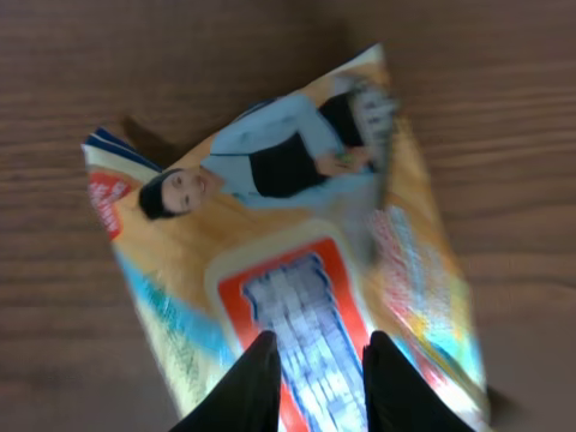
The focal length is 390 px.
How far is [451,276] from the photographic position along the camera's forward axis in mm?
154

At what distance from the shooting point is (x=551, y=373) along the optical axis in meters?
0.185

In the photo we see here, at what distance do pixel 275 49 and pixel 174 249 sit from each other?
113 millimetres

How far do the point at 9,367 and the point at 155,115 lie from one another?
0.131 m

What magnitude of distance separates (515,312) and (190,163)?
170 mm

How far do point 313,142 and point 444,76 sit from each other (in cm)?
9.8

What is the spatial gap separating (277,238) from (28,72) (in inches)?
5.82

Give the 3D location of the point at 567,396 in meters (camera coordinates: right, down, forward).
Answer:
(0.141, 0.091, 0.184)

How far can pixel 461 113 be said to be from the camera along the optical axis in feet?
0.633

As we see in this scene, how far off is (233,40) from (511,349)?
20.7 centimetres

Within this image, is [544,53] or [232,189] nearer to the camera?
[232,189]

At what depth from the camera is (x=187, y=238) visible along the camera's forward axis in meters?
0.139

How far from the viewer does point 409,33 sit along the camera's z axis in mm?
195

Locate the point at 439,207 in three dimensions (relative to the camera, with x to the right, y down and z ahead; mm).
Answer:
(76, -4, 190)

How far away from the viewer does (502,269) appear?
0.188 m

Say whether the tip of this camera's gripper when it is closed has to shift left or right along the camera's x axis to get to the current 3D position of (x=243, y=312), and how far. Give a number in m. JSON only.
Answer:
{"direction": "left", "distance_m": 0.022}

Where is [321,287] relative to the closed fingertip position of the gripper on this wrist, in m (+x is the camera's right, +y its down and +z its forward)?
(0.005, -0.008, 0.045)

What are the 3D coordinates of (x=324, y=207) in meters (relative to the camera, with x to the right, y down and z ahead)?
(0.014, -0.003, 0.143)

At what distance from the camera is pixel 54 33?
0.192 metres

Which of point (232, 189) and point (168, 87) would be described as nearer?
point (232, 189)

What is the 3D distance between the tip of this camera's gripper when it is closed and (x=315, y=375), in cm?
4.9

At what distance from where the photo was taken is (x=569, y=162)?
19.2 cm

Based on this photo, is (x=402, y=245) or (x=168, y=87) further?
(x=168, y=87)

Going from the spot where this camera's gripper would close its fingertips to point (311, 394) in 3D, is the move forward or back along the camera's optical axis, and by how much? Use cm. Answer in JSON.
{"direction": "forward", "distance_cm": 4.3}

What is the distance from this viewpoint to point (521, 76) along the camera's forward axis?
195 millimetres
